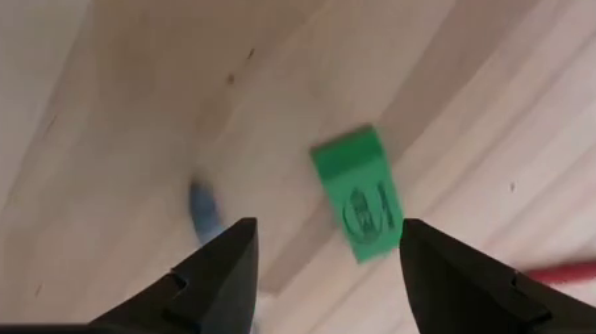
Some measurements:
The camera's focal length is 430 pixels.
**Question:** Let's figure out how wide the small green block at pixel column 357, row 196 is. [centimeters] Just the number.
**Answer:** 2.1

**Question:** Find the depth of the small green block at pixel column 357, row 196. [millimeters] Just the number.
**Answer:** 131

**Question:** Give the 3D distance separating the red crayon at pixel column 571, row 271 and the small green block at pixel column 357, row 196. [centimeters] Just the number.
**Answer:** 13.0

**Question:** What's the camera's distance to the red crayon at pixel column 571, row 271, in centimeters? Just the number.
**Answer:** 19.3

